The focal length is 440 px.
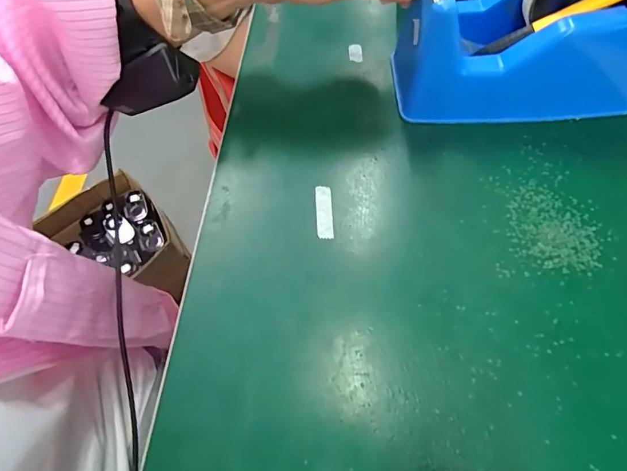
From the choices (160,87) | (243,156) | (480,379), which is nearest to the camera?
(480,379)

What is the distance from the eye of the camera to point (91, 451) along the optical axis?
32.9cm

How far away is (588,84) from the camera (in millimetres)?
282

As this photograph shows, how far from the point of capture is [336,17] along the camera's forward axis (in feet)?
1.148

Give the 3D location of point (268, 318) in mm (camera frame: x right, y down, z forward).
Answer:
(-26, 48, 270)

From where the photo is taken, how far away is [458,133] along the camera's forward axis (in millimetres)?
308

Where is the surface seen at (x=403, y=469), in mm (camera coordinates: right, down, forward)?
(45, 114, 234)

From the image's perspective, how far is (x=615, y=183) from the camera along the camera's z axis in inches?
11.25

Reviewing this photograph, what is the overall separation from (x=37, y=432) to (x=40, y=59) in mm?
210

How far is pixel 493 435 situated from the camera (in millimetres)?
237

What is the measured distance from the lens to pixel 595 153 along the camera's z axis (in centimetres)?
29.6

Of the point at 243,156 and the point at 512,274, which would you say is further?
the point at 243,156

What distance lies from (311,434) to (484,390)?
9.5cm

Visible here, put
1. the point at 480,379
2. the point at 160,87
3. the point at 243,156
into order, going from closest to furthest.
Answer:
the point at 480,379 < the point at 160,87 < the point at 243,156

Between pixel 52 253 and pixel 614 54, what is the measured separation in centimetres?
34.6

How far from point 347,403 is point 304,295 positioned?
62 mm

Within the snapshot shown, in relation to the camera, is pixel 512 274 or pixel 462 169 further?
pixel 462 169

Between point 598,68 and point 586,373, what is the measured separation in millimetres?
185

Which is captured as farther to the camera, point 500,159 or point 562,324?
point 500,159

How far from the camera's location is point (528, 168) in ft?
0.965

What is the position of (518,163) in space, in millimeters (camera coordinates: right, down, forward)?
(140, -50, 296)

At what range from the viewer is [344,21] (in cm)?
34.8

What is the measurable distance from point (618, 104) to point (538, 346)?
0.182 meters
